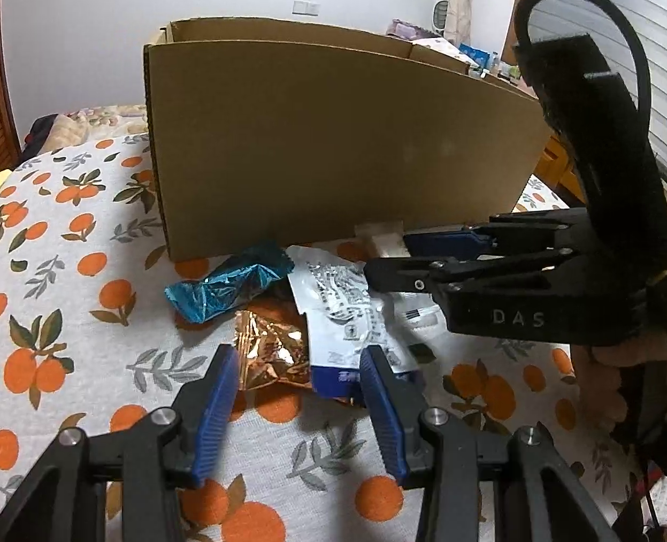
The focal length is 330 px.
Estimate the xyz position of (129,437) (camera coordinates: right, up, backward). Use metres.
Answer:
(-0.049, -0.041, -0.061)

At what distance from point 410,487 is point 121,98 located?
2.180 m

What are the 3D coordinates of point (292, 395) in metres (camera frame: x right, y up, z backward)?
(-0.017, -0.055, -0.138)

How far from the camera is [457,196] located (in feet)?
0.775

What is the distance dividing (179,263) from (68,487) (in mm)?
150

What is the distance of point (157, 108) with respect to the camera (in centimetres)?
11.0

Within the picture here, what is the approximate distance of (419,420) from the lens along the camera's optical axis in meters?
0.079

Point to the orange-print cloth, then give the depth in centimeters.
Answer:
(36, 288), 13.7 centimeters

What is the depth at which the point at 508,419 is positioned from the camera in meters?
0.146

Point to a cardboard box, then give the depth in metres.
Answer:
(336,138), 0.157 metres

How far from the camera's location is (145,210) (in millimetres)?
204

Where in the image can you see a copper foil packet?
(274,355)

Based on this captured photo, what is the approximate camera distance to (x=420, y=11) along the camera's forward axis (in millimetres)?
1791

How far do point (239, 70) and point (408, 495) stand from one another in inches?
7.50

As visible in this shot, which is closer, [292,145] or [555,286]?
[555,286]

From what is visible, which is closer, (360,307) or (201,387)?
(201,387)

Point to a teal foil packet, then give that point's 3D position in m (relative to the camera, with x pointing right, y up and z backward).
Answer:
(229, 282), at (-0.051, -0.006, -0.154)

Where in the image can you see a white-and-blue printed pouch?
[346, 325]

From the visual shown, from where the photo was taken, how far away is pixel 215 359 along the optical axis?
10.5cm

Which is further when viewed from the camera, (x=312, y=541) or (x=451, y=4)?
(x=451, y=4)

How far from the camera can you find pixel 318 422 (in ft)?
0.430

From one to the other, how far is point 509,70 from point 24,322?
2153 millimetres
